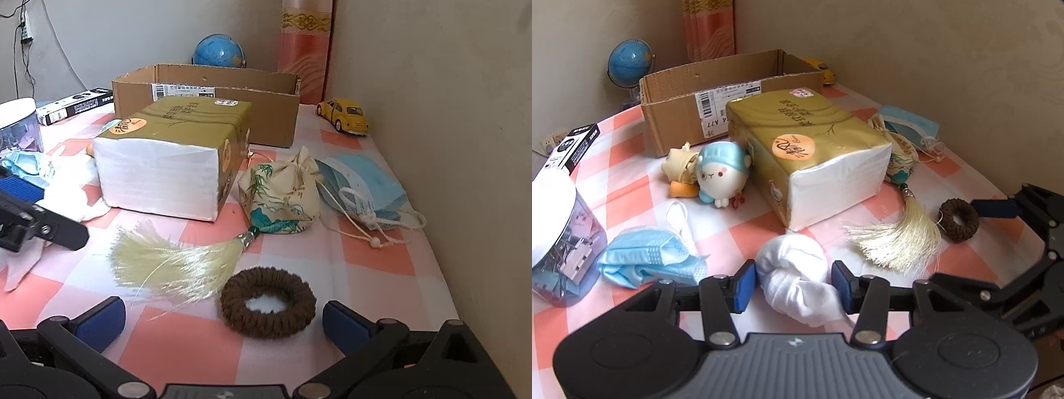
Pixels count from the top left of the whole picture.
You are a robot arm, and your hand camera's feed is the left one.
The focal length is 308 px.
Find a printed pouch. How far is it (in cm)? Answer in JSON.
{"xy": [281, 195], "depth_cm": 20.4}
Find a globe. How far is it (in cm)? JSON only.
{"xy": [219, 51], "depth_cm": 100.3}
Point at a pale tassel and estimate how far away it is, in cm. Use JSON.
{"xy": [169, 260], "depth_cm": 18.6}
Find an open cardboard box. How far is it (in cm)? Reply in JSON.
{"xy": [268, 122], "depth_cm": 32.3}
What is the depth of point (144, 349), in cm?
13.7
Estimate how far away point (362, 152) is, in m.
0.355
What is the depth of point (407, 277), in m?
0.180
